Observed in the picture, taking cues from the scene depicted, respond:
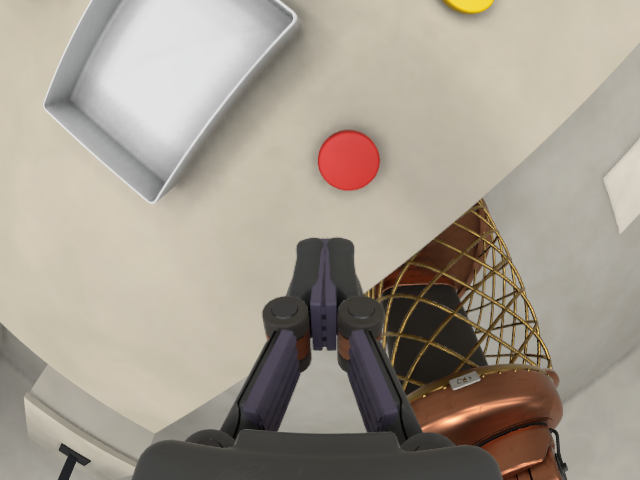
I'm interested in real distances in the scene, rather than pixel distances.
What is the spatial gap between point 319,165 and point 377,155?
0.06 meters

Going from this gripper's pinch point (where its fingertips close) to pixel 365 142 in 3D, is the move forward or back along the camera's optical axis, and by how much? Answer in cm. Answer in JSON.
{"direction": "forward", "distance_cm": 15.2}

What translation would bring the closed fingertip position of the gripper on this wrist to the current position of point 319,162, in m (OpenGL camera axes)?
(-0.003, 0.090, -0.163)

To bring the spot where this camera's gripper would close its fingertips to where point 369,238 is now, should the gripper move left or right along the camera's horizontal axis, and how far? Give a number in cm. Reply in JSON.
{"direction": "right", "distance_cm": 5.3}

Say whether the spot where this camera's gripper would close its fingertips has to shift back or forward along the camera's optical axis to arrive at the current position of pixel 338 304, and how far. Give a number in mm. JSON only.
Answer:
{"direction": "back", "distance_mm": 22}

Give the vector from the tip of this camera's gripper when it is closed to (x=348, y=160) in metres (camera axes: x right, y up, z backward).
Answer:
(0.025, 0.091, -0.161)

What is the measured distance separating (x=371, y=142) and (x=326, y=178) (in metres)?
0.06

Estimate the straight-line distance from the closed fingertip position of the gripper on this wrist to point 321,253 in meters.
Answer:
0.01

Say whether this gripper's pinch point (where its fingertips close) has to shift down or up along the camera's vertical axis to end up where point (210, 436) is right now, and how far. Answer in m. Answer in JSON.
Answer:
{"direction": "down", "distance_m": 0.029}

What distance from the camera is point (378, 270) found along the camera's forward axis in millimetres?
376

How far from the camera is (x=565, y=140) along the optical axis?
99.9cm

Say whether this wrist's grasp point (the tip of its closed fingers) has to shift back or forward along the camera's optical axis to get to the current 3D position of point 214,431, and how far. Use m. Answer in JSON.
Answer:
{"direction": "back", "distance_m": 0.073}

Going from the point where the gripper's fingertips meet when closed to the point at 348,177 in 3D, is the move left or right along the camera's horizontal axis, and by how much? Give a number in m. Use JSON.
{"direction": "right", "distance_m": 0.025}

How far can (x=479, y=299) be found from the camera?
140.8 centimetres

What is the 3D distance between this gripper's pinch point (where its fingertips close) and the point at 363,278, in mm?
253

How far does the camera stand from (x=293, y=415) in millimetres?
1970

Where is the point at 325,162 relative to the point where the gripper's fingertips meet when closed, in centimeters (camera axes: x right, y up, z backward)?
(0.3, 9.0, -16.3)

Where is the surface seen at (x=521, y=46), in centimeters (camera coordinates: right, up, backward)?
(20.3, 19.5, -23.7)

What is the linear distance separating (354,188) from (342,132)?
0.06 metres

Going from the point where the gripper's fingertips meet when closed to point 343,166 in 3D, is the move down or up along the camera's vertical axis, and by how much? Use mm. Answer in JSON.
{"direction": "up", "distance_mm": 86}
